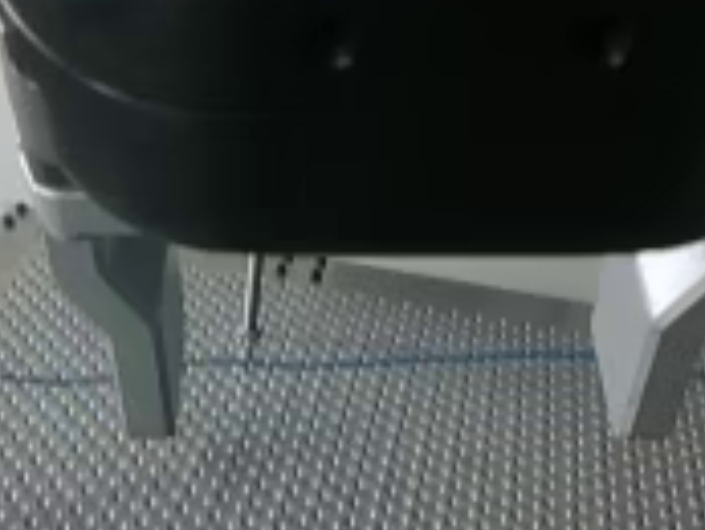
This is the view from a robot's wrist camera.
Seen from the camera, pixel 291,487 lies at a depth of seventy-seven centimetres.
In terms of distance to the camera, between pixel 22,258 and pixel 429,413 the larger belongs to pixel 22,258.
The scene depth at pixel 95,438 is seventy-nine centimetres.
In this image, the depth of pixel 55,340 is roughly eighty-nine centimetres.
The distance from the camera to pixel 213,442 is eighty centimetres.
Straight-line distance, pixel 429,413 to pixel 55,340: twenty-eight centimetres.
